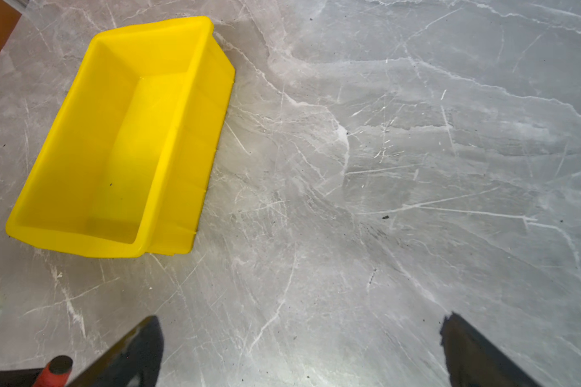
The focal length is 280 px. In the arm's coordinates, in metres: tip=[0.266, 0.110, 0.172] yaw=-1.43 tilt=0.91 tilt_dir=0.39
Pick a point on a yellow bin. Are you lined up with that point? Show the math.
Yellow bin: at (152, 27)
Where the gripper would land, going straight down: (356, 309)
Gap right in the image: about -0.207 m
Gap up in the image: about 0.282 m
Image right, in the arm's axes = (cos(yaw), sin(yaw)) = (cos(-1.43), sin(-1.43)) = (0.140, -0.990)
Image up, in the arm's axes = (-sin(yaw), cos(yaw)) = (0.990, 0.140)
Move = gap right * image right + gap up * image up = -0.207 * (0.140, -0.990) + 0.282 * (0.990, 0.140) = (0.250, 0.244) m
Goal = tip + move = (0.266, 0.110) + (0.250, 0.244) = (0.516, 0.354) m
Length of the move = sqrt(0.250^2 + 0.244^2) = 0.349 m
Lined up (within 0.02 m)? 0.349 >= 0.02, so no
